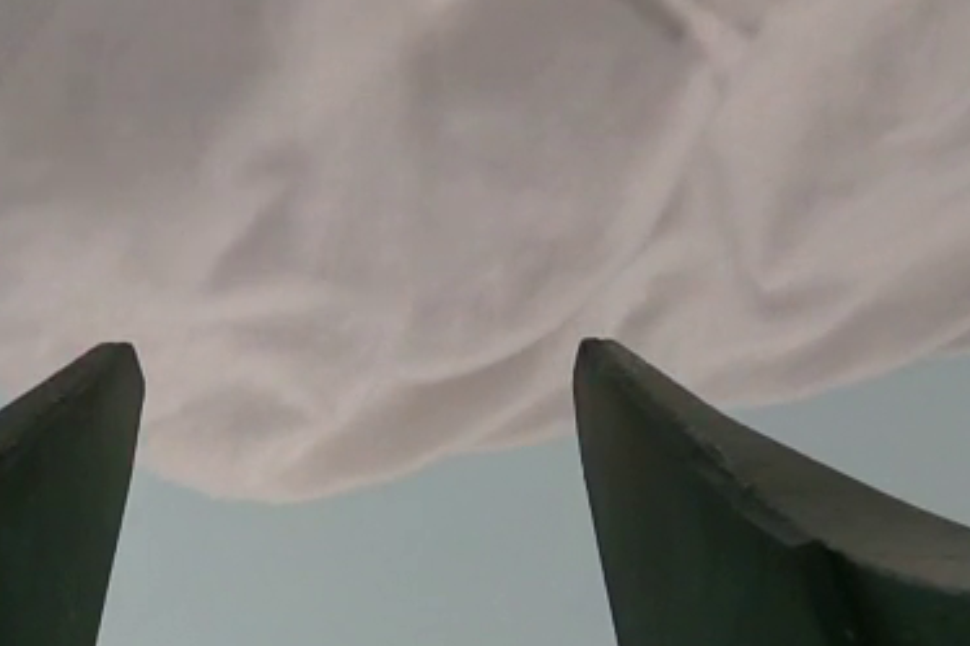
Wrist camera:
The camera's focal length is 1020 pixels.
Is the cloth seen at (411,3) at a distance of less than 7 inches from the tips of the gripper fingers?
Yes
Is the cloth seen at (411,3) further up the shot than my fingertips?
Yes
